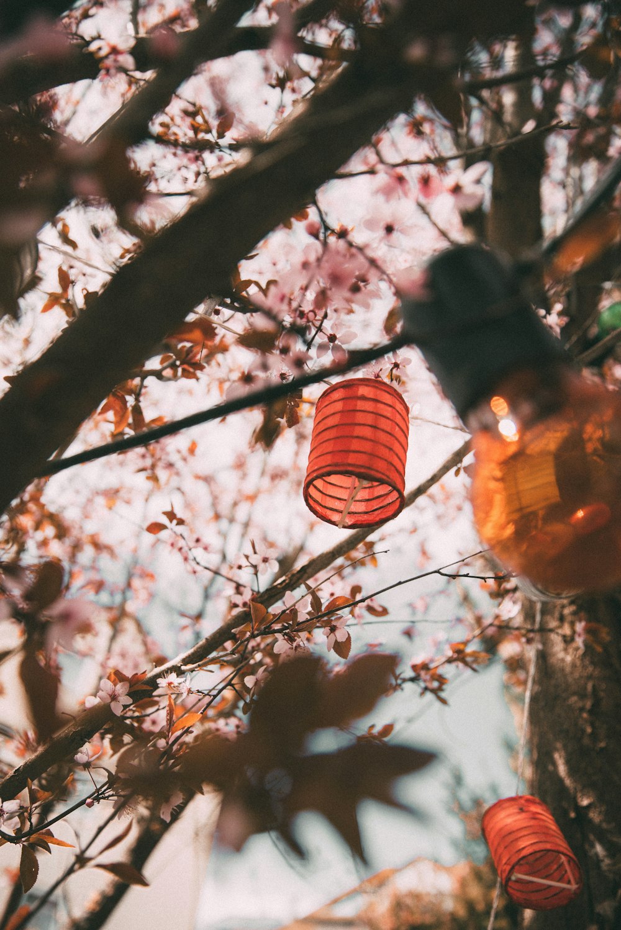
<question>Guess the length of the lantern ribbed paper shell at pixel (358, 454).</question>
<answer>4.3 inches.</answer>
<question>Find the true width of the lantern ribbed paper shell at pixel (358, 454).</question>
<answer>2.7 inches.</answer>
<question>Is the lantern ribbed paper shell at pixel (358, 454) nearer the camera than the dark lantern cap, or is it the reverse?</question>
<answer>The dark lantern cap.</answer>
